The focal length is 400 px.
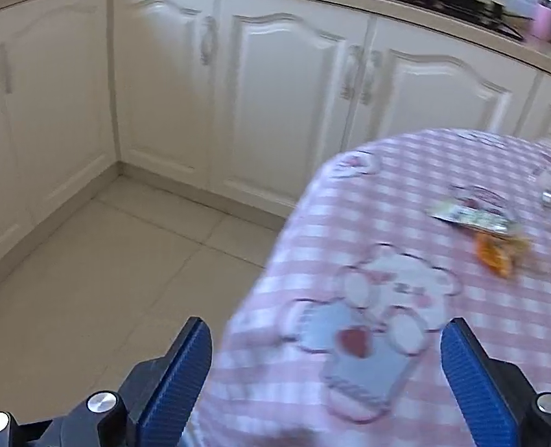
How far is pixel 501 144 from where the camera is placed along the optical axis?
44.3cm

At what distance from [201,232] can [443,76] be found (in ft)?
2.898

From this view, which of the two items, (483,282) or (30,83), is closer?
(483,282)

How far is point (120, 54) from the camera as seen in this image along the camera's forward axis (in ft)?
3.825

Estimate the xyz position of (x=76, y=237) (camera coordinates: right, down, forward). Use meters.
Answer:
(-0.675, 0.047, 1.233)

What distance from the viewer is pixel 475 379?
3.35 inches

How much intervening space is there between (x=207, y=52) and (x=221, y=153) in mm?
326

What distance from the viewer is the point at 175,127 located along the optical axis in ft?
4.122

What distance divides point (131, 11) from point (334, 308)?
3.881ft

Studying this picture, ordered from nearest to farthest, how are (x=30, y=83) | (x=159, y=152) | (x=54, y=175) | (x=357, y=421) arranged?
(x=357, y=421), (x=30, y=83), (x=54, y=175), (x=159, y=152)

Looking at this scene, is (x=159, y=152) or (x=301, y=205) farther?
(x=159, y=152)

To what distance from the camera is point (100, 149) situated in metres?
1.325

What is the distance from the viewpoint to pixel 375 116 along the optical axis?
967 mm

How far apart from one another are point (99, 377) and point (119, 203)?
0.686 m

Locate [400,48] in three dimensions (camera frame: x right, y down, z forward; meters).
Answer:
(0.281, -0.411, 0.837)

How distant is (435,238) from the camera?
0.971ft

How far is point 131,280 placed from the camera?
113.1 centimetres

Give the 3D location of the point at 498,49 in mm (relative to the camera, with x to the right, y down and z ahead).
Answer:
(489, -395, 733)

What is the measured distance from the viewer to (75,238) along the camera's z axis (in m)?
1.228

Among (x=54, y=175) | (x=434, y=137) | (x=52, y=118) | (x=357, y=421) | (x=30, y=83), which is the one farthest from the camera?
(x=54, y=175)

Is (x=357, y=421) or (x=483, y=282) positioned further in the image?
(x=483, y=282)

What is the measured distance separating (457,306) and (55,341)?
1.034 meters

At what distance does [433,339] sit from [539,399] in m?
0.163
